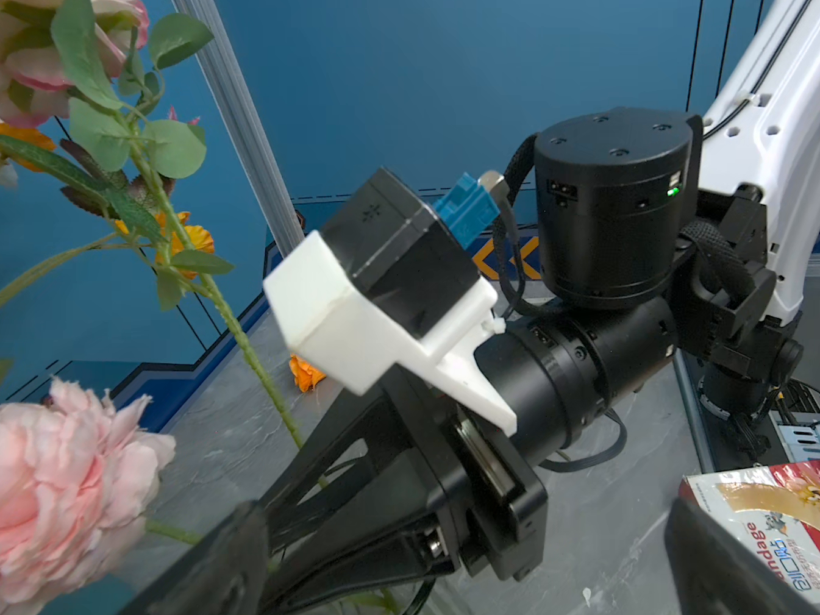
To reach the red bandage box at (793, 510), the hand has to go right.
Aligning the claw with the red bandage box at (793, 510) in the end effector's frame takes 11.2 in to the right and 9.1 in down.
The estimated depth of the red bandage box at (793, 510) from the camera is 14.0 in.
